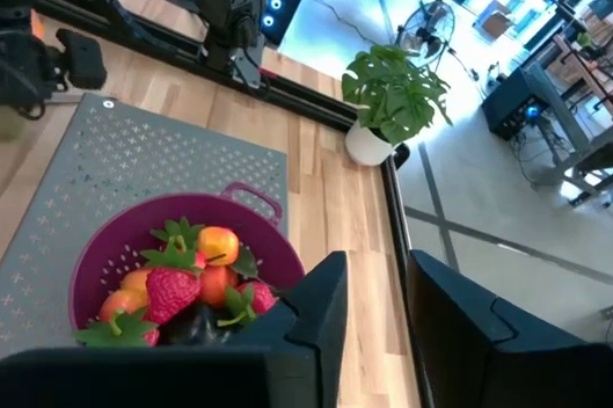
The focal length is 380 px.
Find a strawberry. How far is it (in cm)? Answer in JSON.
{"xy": [172, 284], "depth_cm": 23.5}
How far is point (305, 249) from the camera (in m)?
0.574
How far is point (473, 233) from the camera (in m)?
2.503
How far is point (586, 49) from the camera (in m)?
3.553
